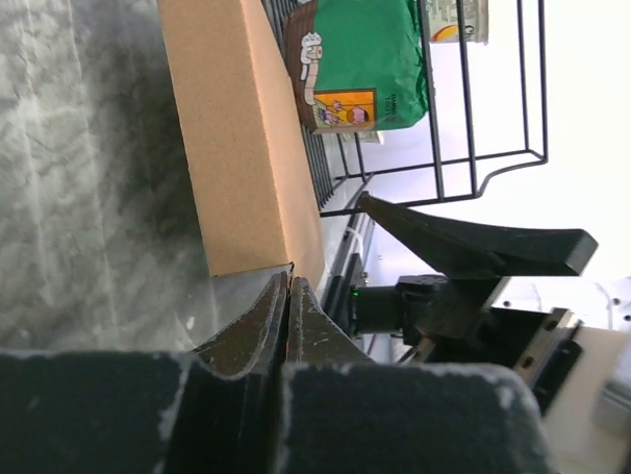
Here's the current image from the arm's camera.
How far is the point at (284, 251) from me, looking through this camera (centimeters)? about 16 centimeters
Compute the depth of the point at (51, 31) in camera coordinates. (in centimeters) about 16 centimeters
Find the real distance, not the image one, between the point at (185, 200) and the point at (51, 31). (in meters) about 0.10 meters
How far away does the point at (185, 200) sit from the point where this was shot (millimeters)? about 235 millimeters
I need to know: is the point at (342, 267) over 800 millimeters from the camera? no
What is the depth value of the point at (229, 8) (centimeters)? about 16 centimeters
